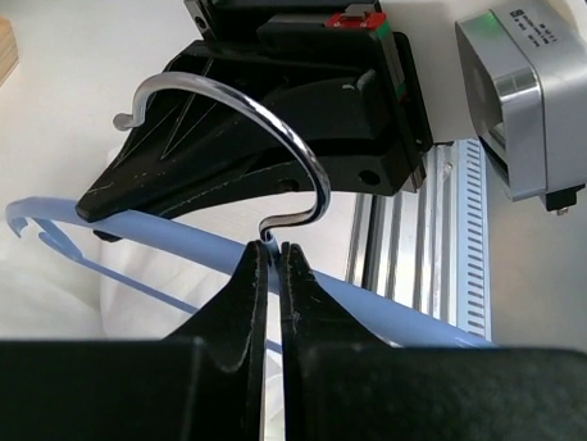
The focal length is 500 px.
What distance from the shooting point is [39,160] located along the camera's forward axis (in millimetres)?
437

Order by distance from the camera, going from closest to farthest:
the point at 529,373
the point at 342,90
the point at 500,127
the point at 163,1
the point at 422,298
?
the point at 529,373 < the point at 500,127 < the point at 342,90 < the point at 422,298 < the point at 163,1

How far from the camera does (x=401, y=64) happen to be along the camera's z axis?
0.162 metres

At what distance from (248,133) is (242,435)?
128mm

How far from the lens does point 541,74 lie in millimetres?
116

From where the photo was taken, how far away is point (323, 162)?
180 mm

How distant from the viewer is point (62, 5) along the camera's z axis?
1.732 ft

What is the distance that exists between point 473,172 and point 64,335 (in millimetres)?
479

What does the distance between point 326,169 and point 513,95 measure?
7.8cm

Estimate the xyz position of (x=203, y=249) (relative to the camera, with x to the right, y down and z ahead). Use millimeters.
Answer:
(-30, 9, 164)

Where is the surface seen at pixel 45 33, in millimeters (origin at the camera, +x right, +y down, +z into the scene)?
(-259, -194, 503)

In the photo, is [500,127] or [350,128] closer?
[500,127]

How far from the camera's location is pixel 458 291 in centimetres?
51.8

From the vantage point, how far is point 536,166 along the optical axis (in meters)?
0.131

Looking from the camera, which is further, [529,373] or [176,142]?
[176,142]

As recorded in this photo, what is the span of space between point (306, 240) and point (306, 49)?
0.334 meters

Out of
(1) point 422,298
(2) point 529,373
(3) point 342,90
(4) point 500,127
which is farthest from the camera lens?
(1) point 422,298

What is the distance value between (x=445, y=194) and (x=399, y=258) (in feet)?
0.377

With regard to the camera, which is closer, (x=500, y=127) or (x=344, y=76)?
(x=500, y=127)

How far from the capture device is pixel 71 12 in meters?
0.527

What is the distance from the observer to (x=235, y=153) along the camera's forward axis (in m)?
0.179

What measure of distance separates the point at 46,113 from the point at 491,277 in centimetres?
48.2

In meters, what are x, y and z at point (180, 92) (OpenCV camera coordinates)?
(-0.048, -0.054, 0.207)
